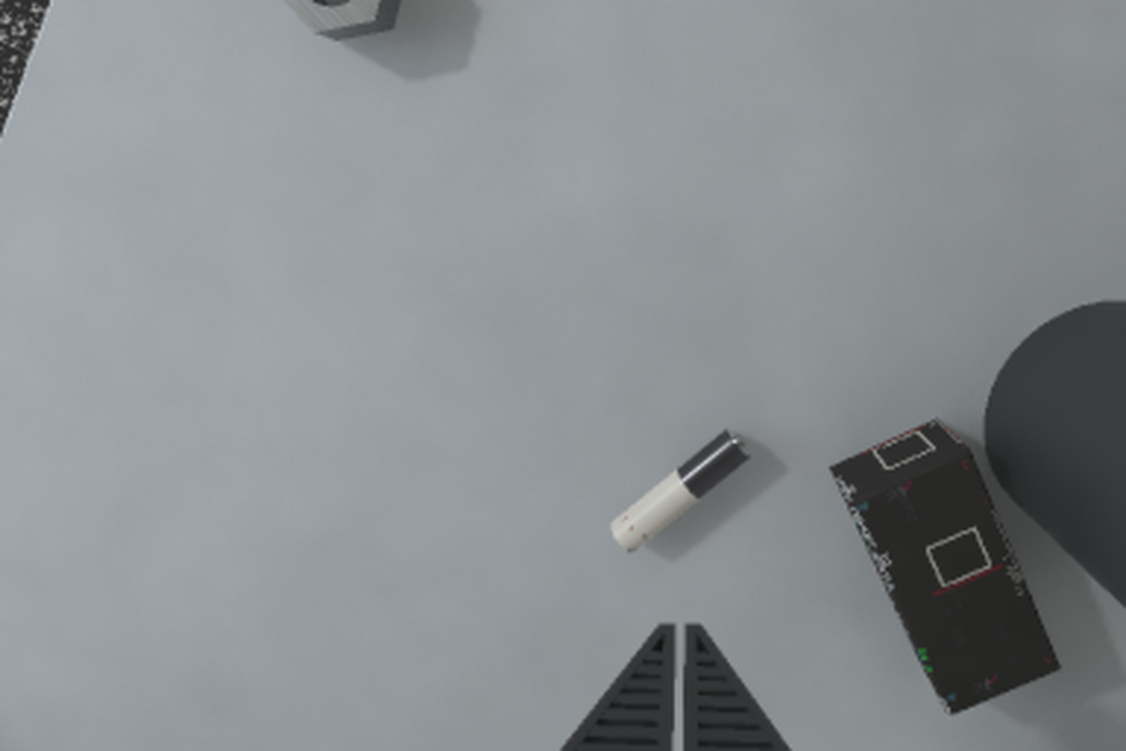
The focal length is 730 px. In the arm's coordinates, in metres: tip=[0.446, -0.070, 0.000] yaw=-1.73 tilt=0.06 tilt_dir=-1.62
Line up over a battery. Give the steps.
Battery: pixel (678, 491)
Where the gripper would land: (669, 488)
Offset right in the picture ≈ 0.003 m
Offset up in the picture ≈ -0.001 m
Picture right, in the arm's axes = (cos(yaw), sin(yaw)) = (cos(-1.73), sin(-1.73)) = (-0.159, -0.987)
Picture up, in the arm's axes = (-sin(yaw), cos(yaw)) = (0.987, -0.159)
Move = offset right × picture right + offset up × picture up = 0.003 × (-0.159, -0.987) + (-0.001) × (0.987, -0.159) = (-0.001, -0.003) m
Goal = tip + move = (0.446, -0.070) + (-0.001, -0.003) = (0.445, -0.073) m
Length of the move = √((-0.001)² + (-0.003)²) = 0.003 m
Lined up already (within 0.02 m)? 0.003 < 0.02, so yes
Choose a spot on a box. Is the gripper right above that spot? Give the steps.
Box: pixel (945, 564)
Where the gripper would land: (669, 488)
Offset right in the picture ≈ 0.073 m
Offset up in the picture ≈ -0.016 m
Picture right, in the arm's axes = (cos(yaw), sin(yaw)) = (cos(-1.73), sin(-1.73)) = (-0.159, -0.987)
Picture up, in the arm's axes = (-sin(yaw), cos(yaw)) = (0.987, -0.159)
Move = offset right × picture right + offset up × picture up = 0.073 × (-0.159, -0.987) + (-0.016) × (0.987, -0.159) = (-0.027, -0.070) m
Goal = tip + move = (0.446, -0.070) + (-0.027, -0.070) = (0.419, -0.140) m
Length of the move = √((-0.027)² + (-0.070)²) = 0.075 m
Lined up (within 0.02 m)? 0.075 ≥ 0.02, so no
